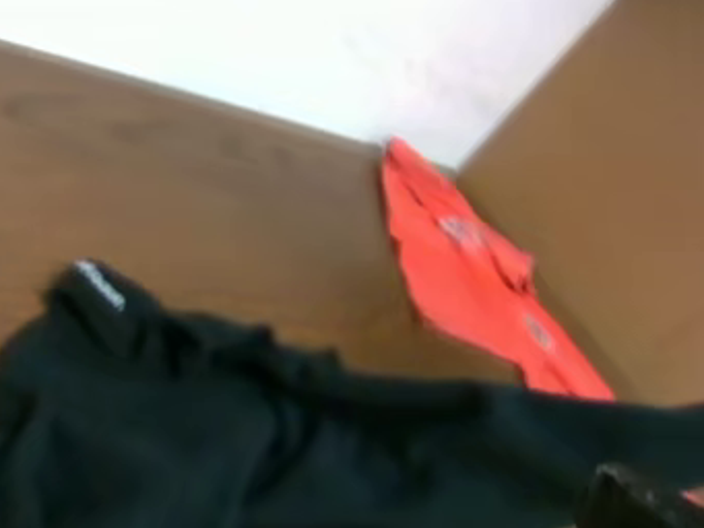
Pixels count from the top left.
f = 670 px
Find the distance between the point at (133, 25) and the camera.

0.636 metres

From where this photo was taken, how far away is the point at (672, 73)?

0.968 metres

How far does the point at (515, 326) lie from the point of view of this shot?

0.833 metres

